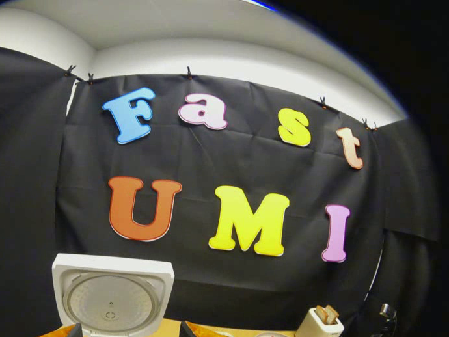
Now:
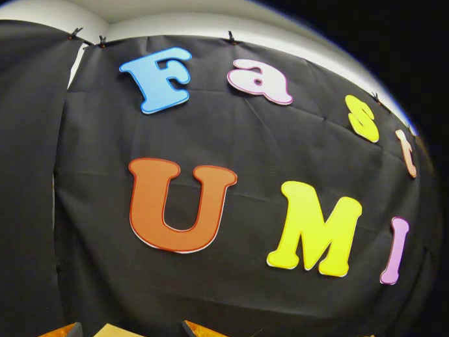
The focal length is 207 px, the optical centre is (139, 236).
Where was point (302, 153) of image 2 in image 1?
[233, 165]
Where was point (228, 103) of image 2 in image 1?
[178, 132]
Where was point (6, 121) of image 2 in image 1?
[22, 147]
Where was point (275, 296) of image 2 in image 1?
[220, 270]
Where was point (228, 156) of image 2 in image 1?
[176, 172]
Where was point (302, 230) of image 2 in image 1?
[235, 221]
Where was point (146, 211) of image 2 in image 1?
[120, 213]
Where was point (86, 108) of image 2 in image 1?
[78, 138]
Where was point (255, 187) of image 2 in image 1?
[195, 192]
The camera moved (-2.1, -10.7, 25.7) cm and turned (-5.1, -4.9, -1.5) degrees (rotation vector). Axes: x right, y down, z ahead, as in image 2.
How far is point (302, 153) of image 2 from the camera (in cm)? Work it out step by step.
In image 1: (233, 165)
Lens distortion: too large to triangulate
Depth by eye ≈ 41.2 cm
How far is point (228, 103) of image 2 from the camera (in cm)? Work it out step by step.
In image 1: (178, 132)
Lens distortion: too large to triangulate
Depth by eye ≈ 45.0 cm
